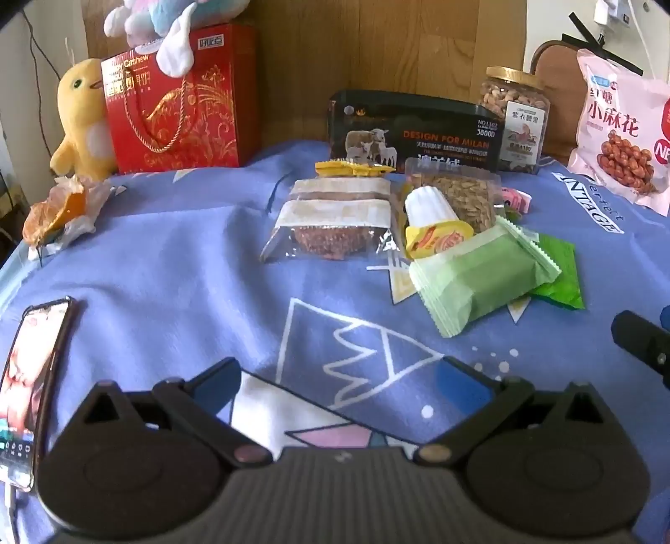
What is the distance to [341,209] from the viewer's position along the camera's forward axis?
21.1cm

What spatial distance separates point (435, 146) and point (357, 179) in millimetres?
139

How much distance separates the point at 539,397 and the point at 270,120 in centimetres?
48.2

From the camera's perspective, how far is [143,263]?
0.222m

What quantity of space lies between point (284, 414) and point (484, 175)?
0.861ft

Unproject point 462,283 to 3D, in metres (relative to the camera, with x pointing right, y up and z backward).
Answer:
(0.067, 0.002, -0.166)

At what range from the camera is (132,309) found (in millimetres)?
186

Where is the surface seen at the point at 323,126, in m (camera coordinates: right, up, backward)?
(-0.030, 0.247, -0.433)

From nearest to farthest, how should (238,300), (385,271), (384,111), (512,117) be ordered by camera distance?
(238,300) → (385,271) → (384,111) → (512,117)

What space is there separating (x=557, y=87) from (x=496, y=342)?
0.475 metres

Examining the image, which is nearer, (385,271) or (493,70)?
(385,271)

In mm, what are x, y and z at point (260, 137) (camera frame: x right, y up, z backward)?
(-123, 225, -419)

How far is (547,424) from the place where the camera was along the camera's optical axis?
6.1 centimetres

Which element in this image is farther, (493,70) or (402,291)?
(493,70)

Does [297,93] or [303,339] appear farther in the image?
[297,93]

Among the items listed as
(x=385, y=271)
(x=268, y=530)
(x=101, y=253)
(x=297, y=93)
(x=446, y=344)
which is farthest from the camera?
(x=297, y=93)

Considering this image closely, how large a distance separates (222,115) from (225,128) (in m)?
0.018

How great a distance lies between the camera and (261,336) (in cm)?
17.1

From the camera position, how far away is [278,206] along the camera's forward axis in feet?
0.893

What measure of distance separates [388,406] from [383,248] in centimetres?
10.5

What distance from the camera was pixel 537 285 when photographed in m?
0.180

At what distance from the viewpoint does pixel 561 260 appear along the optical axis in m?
0.196

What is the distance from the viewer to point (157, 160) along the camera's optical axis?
13.53 inches
